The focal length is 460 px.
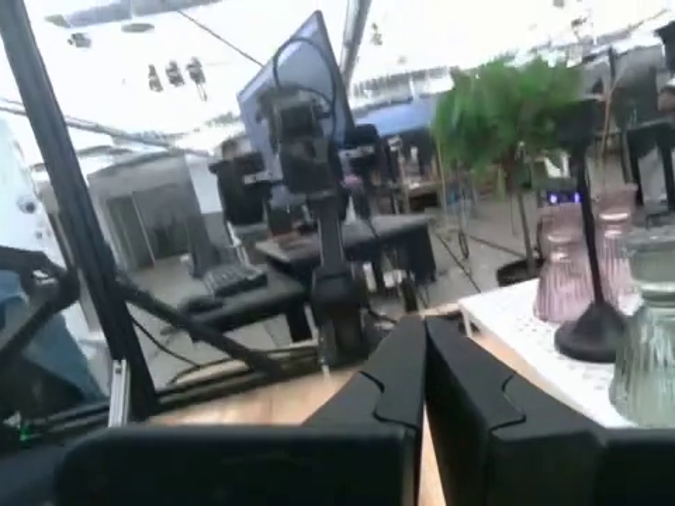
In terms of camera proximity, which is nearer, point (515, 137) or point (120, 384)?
point (515, 137)

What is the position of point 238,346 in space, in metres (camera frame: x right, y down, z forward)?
(-0.167, 0.159, 0.798)

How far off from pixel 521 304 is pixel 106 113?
4.665m

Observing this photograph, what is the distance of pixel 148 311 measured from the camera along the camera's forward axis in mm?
779

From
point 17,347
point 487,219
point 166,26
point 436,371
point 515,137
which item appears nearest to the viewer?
point 436,371

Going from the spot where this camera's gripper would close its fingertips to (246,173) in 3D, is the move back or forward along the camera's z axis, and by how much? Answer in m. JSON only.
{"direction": "forward", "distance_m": 0.469}

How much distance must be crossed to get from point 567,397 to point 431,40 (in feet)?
14.452

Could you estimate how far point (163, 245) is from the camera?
450.5 centimetres

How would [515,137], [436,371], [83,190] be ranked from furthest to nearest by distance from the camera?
[83,190], [515,137], [436,371]

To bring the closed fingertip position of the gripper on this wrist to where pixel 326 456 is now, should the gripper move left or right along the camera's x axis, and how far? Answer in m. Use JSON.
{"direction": "left", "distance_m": 0.022}

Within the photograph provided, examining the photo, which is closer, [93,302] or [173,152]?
[93,302]

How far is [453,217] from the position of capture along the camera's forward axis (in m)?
4.687

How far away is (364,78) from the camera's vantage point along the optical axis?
13.864 feet

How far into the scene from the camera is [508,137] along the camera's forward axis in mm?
619

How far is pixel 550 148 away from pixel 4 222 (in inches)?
161.52

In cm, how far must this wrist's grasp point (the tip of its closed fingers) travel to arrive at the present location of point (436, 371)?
2.6

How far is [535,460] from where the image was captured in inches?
1.73

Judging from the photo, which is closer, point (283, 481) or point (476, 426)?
point (283, 481)

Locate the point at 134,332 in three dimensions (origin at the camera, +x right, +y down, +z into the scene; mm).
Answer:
(-334, 132, 790)

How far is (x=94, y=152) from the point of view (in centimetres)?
433.9

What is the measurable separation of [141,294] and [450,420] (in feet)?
2.566

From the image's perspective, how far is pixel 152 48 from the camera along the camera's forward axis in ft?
13.888

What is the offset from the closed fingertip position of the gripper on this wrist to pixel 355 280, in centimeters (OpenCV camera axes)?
(1.1, 2.7, 67.2)

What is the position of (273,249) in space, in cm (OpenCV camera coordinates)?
(-20.2, -1.2, 150.5)

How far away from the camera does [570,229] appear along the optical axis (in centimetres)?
35.8

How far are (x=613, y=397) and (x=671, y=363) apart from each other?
0.126 feet

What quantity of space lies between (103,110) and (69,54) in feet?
1.653
